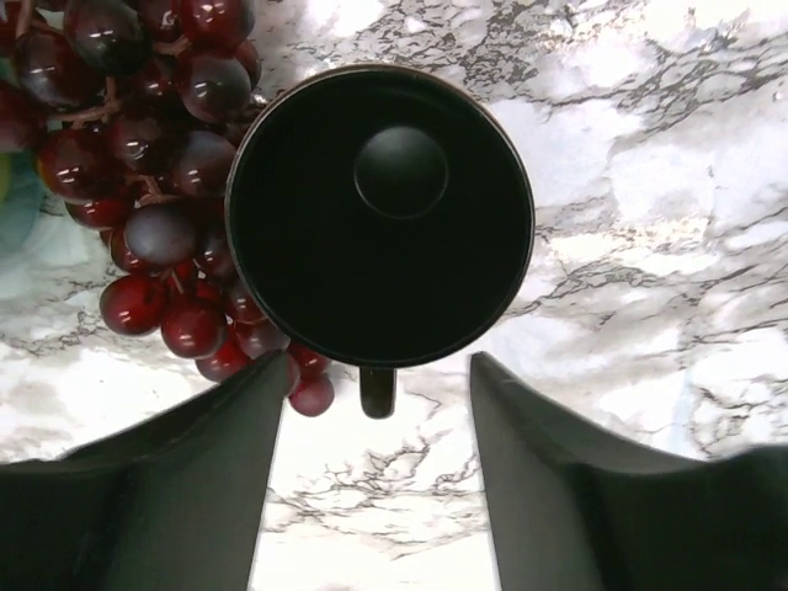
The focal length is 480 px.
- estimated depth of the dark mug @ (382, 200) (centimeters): 17.9
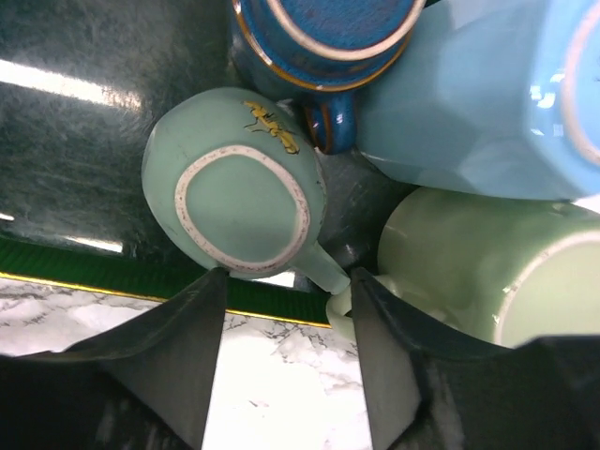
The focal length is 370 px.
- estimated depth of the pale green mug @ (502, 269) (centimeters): 13.6
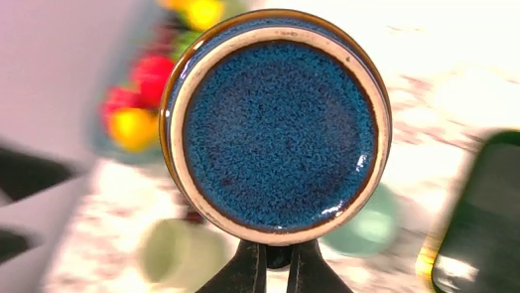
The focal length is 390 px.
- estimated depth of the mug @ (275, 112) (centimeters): 9.9
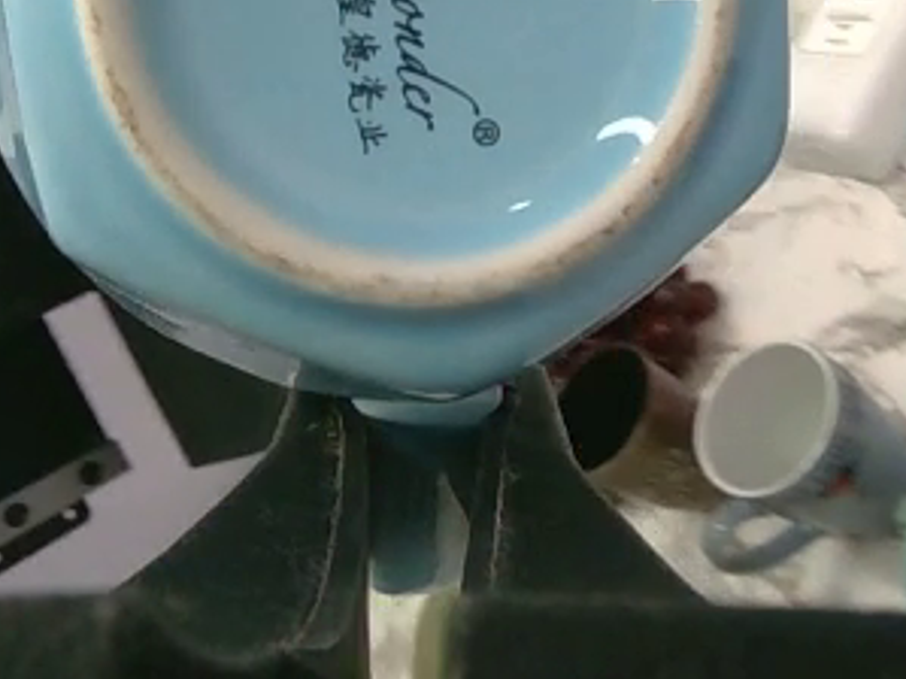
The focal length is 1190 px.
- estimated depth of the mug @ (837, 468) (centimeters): 46.4
